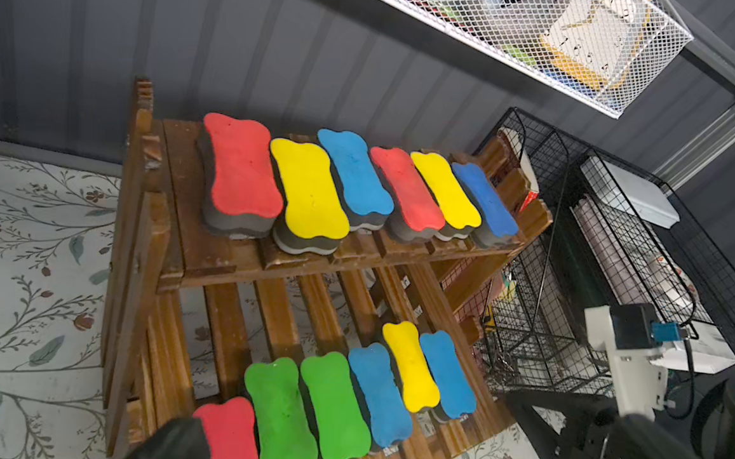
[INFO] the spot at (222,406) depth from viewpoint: 26 centimetres
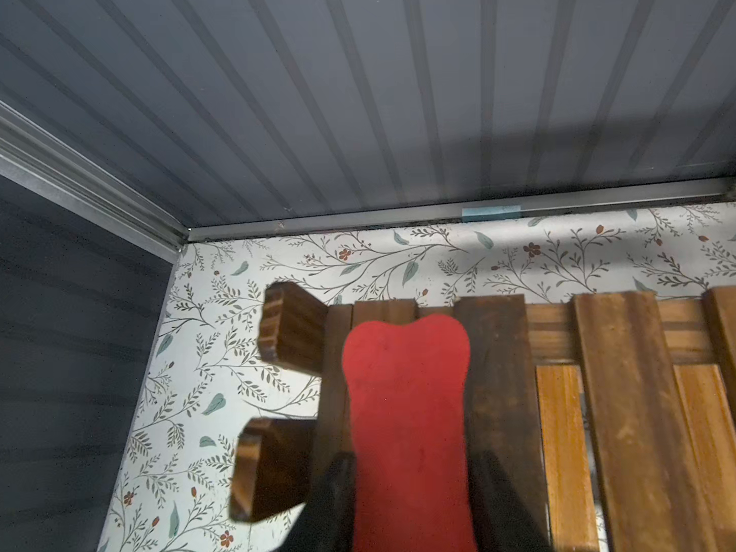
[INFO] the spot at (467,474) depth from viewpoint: 8 centimetres
